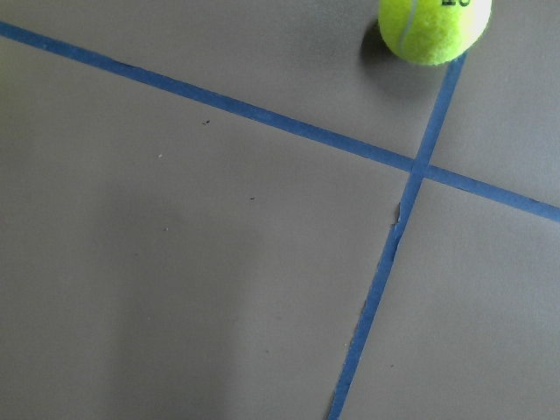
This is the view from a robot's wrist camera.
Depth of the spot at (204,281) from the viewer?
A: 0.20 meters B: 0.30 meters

B: 0.30 meters

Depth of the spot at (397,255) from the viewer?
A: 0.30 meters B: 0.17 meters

A: 0.30 meters

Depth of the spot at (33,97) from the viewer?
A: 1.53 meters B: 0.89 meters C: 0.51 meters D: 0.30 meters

D: 0.30 meters

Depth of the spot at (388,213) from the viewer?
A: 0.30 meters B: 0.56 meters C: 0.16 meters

A: 0.30 meters

